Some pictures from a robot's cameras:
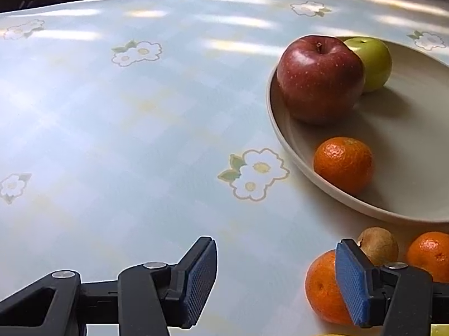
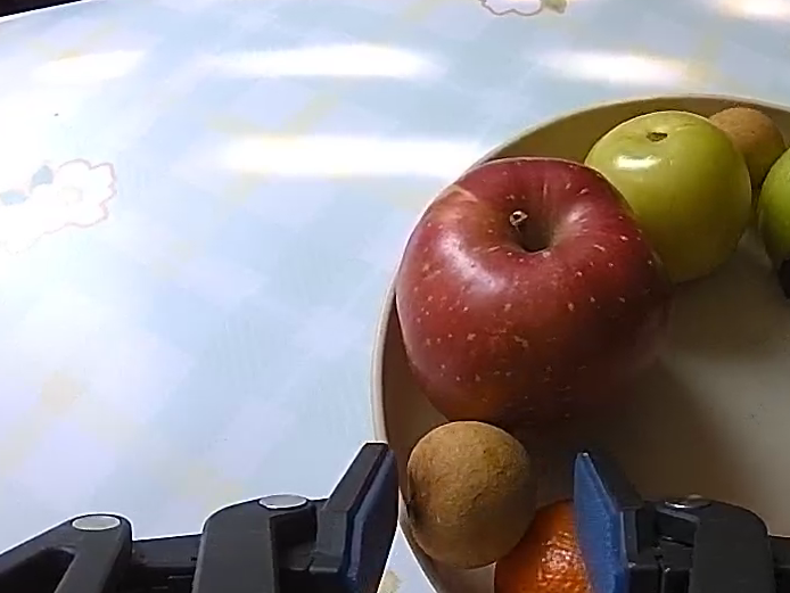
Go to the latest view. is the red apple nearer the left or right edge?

right

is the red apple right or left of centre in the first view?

right

